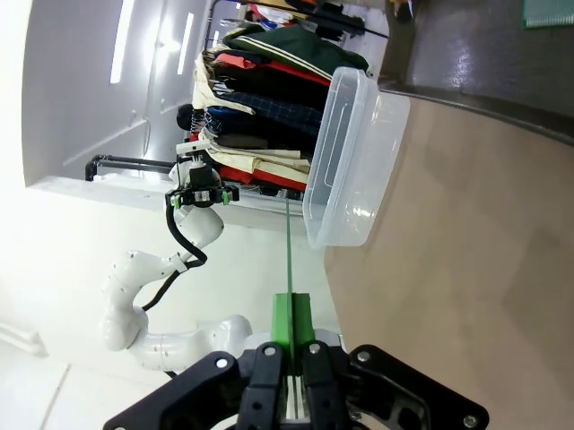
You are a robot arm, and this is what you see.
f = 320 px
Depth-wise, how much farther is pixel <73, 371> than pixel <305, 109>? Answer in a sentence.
Pixel <73, 371> is more remote from the camera than pixel <305, 109> by 0.77 m.
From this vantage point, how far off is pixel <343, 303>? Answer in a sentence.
Along the camera's viewing axis, pixel <343, 303> is 0.68 m out.
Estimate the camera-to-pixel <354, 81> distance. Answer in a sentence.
Pixel <354, 81> has a depth from the camera of 0.55 m.
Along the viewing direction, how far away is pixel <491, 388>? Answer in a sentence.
Pixel <491, 388> appears at a camera distance of 0.23 m.
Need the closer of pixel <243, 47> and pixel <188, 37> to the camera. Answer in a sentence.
Comparing pixel <243, 47> with pixel <188, 37>, the nearer to the camera is pixel <243, 47>.
